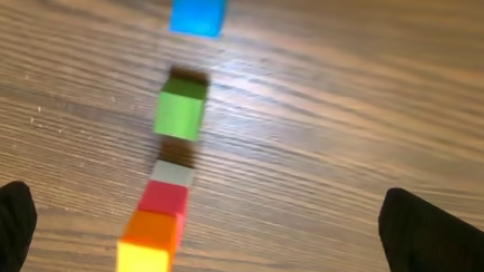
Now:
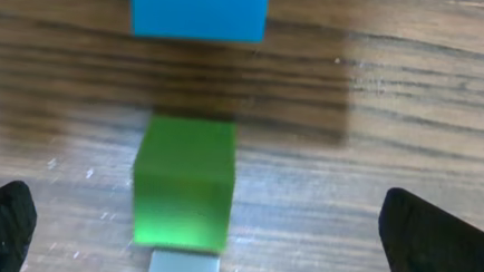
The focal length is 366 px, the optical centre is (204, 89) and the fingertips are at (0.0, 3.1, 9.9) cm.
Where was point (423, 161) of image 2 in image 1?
[302, 117]
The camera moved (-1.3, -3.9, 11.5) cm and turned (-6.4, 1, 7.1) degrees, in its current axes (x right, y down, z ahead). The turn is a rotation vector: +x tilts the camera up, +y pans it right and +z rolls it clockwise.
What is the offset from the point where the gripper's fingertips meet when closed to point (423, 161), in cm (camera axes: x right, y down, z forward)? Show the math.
Match in image 1: (302, 117)
Lens distortion: small
Without the rotation = (302, 117) rotated by (6.4, -1, -7.1) degrees = (295, 64)
Disparity in x = 295 - 423 = -128 px
Pixels from centre = 295 - 204 = 91 px
Depth = (focal length × move right - pixels from centre × move ahead) / disparity = (366 × (-1.3) - 91 × 11.5) / (-128) = (-475.8 - 1046.5) / (-128) = -1522.3 / (-128) = 11.9 cm
Right of the camera = (x - centre x) × depth / focal length = (423 - 204) × 11.9 / 366 = 7.1 cm
Down from the camera = (y - centre y) × depth / focal length = (161 - 89) × 11.9 / 366 = 2.3 cm
From the fingertips = (right, down, depth) - fingertips = (7.1, 2.3, 11.9) - (0.0, 3.1, 9.9) = (7.1, -0.8, 2.0) cm
If I closed now, would that point be between the fingertips? no
